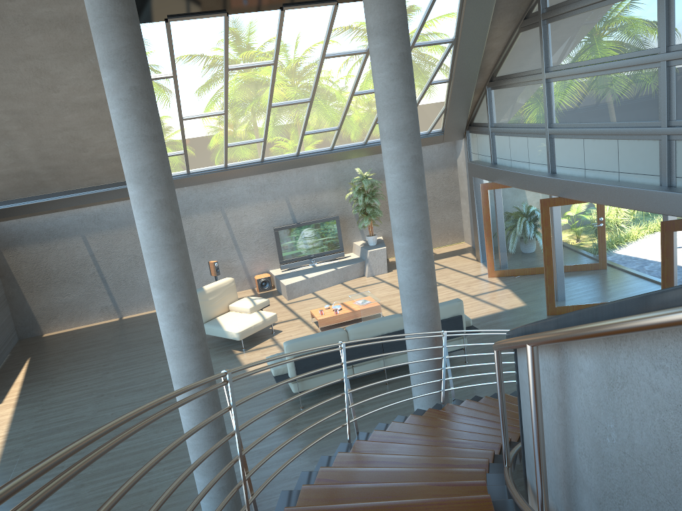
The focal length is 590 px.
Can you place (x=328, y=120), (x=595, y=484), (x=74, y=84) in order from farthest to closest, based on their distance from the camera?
(x=328, y=120), (x=74, y=84), (x=595, y=484)

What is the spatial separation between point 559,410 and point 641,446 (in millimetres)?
553

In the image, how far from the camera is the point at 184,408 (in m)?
5.39

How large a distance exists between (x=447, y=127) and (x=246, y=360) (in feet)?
22.5

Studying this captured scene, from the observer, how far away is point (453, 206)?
15.2 m

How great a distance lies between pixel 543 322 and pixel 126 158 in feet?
12.7

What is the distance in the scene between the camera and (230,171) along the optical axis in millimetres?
12220

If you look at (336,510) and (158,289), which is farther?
(158,289)

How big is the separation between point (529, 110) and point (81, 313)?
1018 centimetres

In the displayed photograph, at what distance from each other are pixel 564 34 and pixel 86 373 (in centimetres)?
961

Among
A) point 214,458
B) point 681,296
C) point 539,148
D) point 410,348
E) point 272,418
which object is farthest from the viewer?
point 539,148

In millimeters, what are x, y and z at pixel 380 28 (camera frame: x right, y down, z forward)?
(351, -2013, 5228)

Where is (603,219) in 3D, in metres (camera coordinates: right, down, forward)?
(4.15, -0.56, 9.36)

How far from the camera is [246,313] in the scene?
1090cm

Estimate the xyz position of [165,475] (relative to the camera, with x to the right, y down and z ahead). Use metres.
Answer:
(-2.04, 2.56, 6.87)

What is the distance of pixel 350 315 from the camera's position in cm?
1072

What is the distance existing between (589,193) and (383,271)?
5.88 meters

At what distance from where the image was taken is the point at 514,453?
3.76m

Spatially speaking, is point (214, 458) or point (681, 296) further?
point (214, 458)

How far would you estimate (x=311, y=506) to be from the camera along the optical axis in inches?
110

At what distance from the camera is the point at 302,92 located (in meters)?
10.2

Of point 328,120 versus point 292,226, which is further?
point 292,226

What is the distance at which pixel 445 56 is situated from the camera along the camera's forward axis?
33.6 feet
